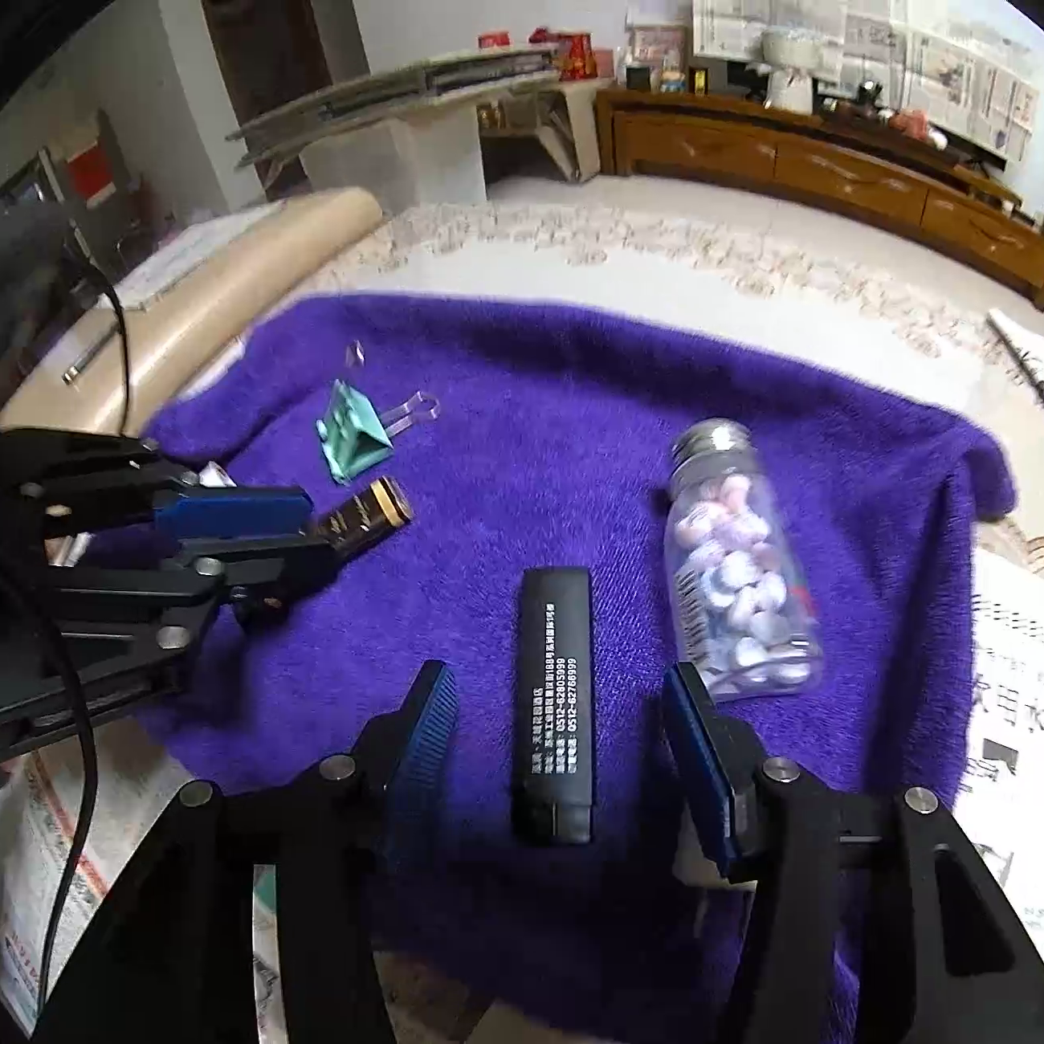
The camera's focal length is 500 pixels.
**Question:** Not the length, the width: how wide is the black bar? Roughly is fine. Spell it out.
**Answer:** twenty-one millimetres

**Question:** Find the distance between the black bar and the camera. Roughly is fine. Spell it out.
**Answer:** one hundred twenty-eight millimetres

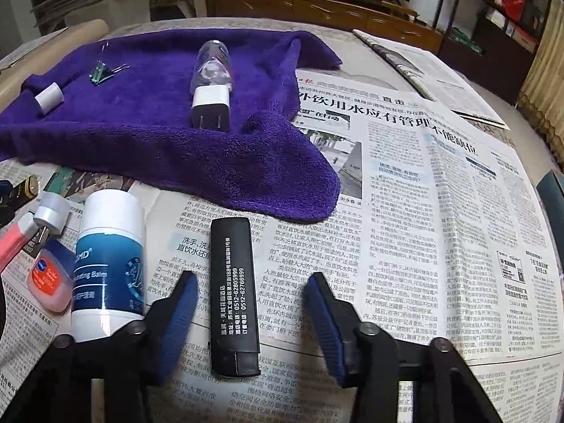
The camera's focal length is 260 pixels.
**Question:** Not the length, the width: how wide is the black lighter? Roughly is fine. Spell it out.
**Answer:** twenty-one millimetres

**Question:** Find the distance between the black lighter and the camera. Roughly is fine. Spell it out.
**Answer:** one hundred twelve millimetres

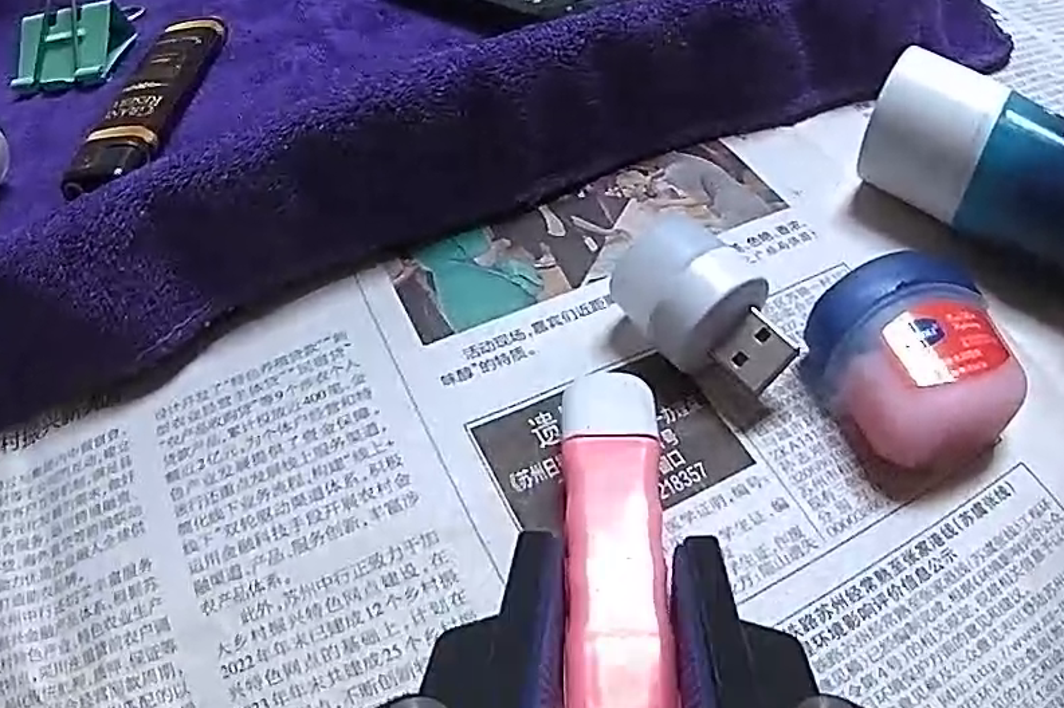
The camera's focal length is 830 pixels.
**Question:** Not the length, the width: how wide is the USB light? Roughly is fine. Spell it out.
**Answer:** twenty-two millimetres

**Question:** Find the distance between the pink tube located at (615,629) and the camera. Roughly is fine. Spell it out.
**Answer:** one hundred thirteen millimetres

